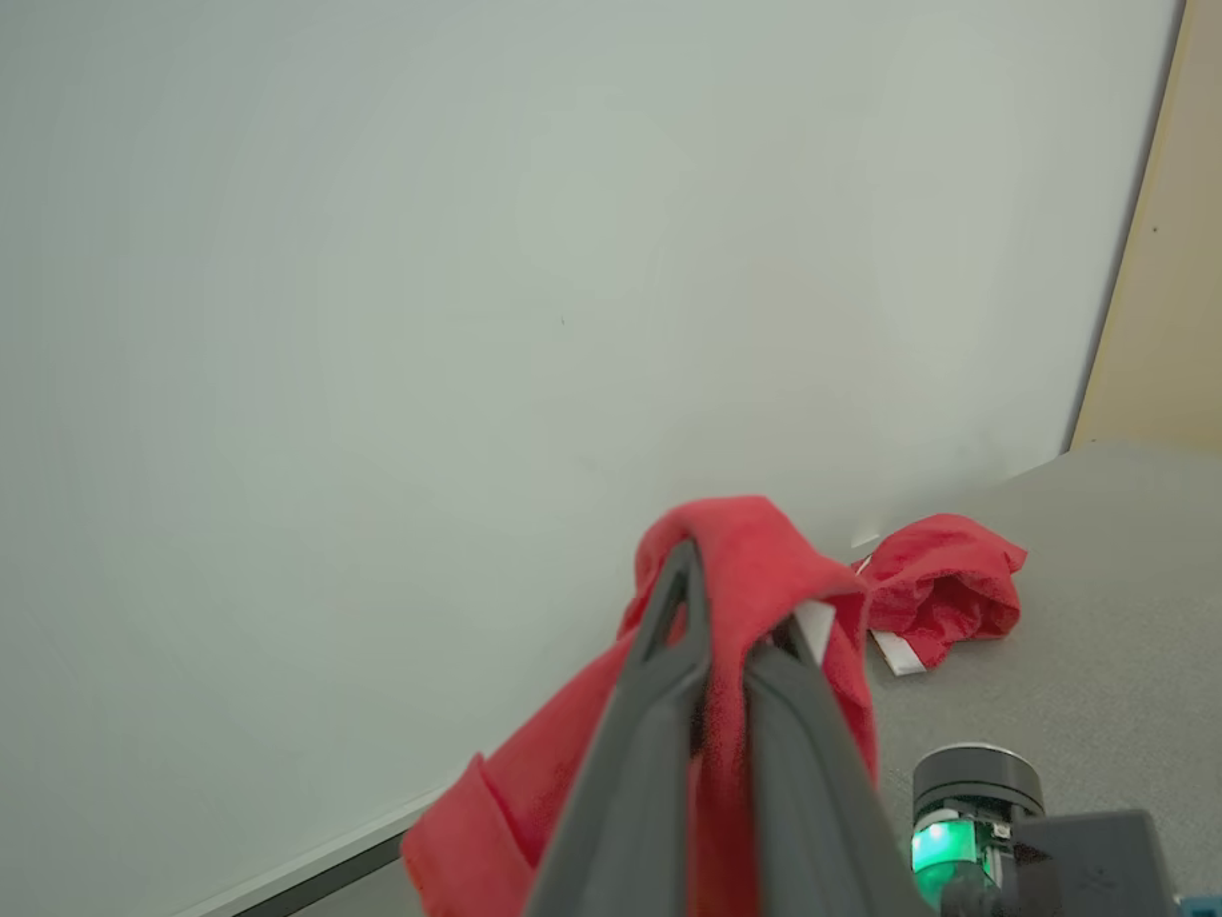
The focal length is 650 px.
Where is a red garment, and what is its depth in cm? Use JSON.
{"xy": [935, 571], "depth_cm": 55.3}
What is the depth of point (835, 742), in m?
0.073
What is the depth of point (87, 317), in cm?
44.5
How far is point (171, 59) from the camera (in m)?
0.428
